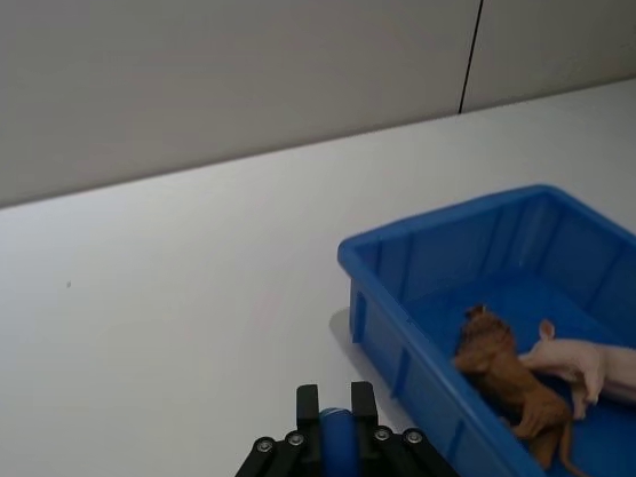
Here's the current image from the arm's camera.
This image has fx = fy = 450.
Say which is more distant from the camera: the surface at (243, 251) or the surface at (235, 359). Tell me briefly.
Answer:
The surface at (243, 251), it's more distant.
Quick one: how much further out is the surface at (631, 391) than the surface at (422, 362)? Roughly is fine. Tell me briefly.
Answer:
About 5 centimeters.
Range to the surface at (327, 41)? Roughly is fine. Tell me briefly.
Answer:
I'd estimate 48 centimeters.
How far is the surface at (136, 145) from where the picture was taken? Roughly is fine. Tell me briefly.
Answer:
Estimated at 45 centimeters.
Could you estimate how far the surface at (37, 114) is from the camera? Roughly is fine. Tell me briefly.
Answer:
That's 39 centimeters.
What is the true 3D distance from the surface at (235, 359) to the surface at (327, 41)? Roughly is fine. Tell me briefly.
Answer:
They're about 35 centimeters apart.
